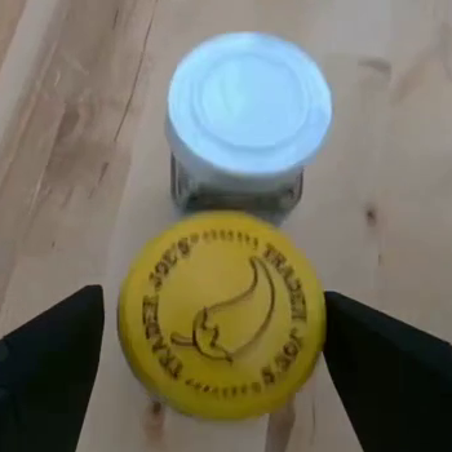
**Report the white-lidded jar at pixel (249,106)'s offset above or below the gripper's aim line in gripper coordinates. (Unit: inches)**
It's 1.9 in up.

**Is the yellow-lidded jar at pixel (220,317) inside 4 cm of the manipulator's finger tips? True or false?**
true

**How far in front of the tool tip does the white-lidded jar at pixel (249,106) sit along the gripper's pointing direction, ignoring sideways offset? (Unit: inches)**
0.8 in more.

